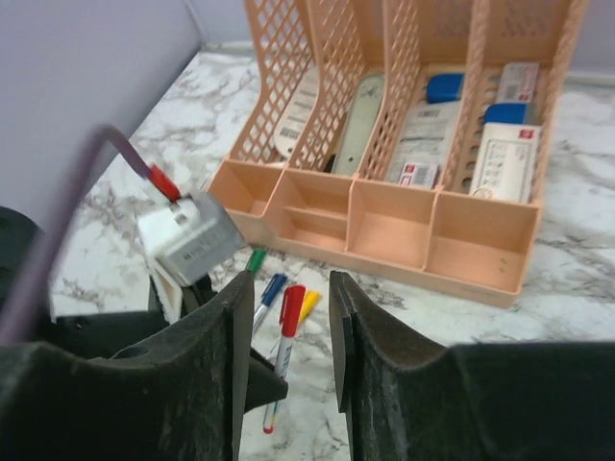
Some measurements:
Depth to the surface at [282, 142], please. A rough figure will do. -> About 20 inches.
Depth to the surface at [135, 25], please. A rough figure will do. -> About 25 inches.
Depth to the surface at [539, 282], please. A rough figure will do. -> About 14 inches.
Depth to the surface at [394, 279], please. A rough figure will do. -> About 16 inches.
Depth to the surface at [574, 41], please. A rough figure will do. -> About 13 inches.
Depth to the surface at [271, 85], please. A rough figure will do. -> About 19 inches.
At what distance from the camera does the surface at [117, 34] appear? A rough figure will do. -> About 24 inches.
